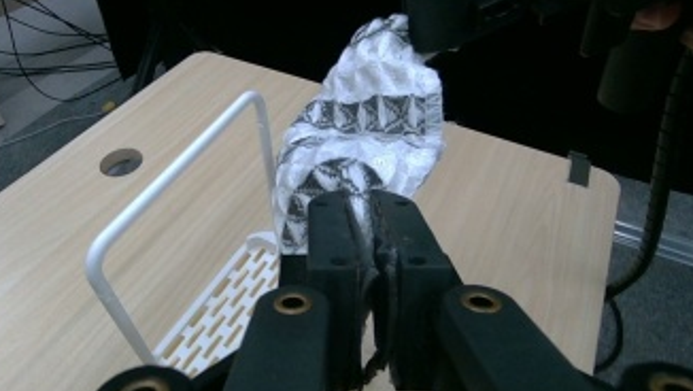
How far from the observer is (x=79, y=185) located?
1.636 feet

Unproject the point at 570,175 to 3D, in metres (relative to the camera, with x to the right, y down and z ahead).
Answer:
(0.251, -0.023, 0.531)

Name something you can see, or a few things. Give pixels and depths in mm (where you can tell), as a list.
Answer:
- cloth (370,132)
- rack (220,309): 389 mm

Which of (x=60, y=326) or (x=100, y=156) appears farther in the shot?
(x=100, y=156)

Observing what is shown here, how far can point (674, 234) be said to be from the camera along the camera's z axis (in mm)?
1315

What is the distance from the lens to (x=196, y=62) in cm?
67.6

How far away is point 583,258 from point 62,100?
1.795 m

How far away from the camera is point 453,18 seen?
0.502ft

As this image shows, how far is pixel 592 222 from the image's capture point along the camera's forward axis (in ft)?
1.599

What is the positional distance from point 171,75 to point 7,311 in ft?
1.257

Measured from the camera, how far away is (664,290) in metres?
1.213

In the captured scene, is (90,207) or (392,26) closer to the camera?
(392,26)

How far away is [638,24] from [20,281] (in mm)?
498

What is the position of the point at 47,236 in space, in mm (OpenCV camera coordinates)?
(-302, 42, 448)

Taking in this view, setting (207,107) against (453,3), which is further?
(207,107)

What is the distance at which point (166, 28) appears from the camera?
4.725 feet

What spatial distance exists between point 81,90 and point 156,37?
485mm

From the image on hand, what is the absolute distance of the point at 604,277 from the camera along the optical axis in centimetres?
44.2
